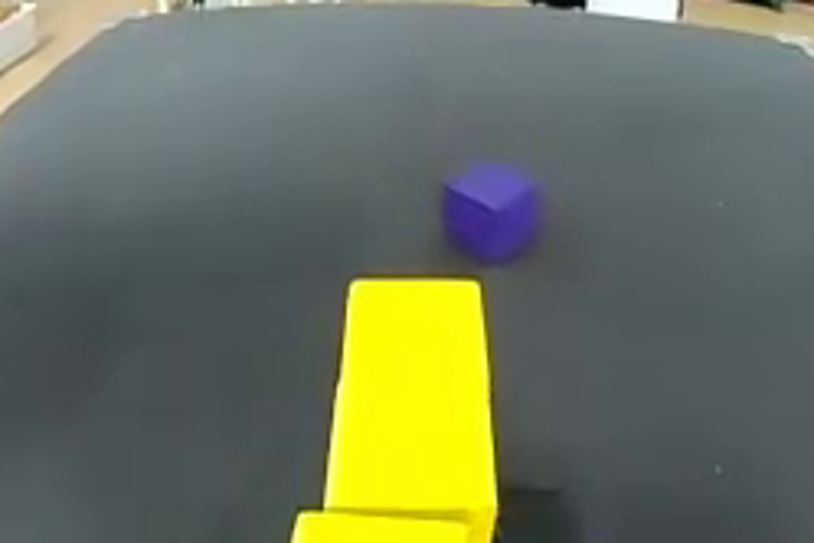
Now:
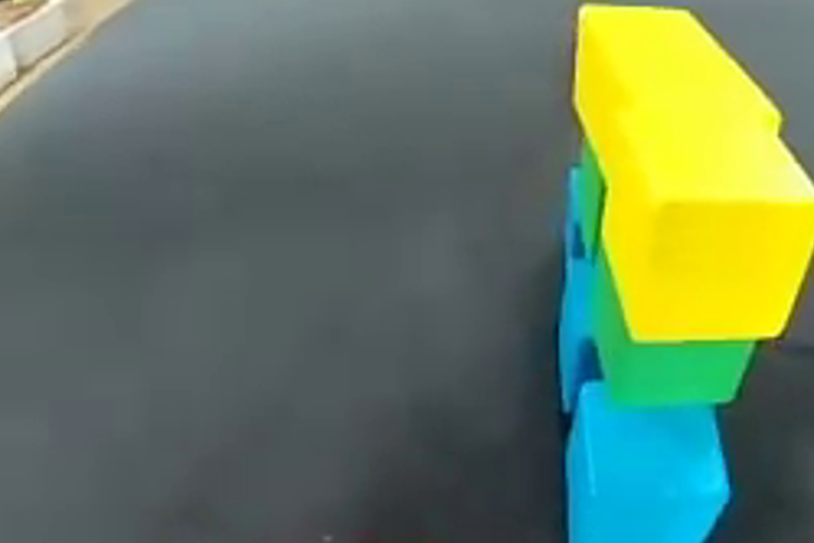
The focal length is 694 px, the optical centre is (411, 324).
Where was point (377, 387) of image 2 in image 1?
out of view
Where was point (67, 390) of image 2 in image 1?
out of view
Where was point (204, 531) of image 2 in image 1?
out of view
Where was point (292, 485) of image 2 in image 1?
out of view
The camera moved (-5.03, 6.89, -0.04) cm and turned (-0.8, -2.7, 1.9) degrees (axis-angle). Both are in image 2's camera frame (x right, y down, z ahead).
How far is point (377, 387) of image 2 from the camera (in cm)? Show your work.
Same point in image 1: out of view, so can't triangulate
Depth by eye ≈ 19.0 cm
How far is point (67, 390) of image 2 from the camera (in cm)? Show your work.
Same point in image 1: out of view, so can't triangulate
Depth by eye ≈ 19.7 cm
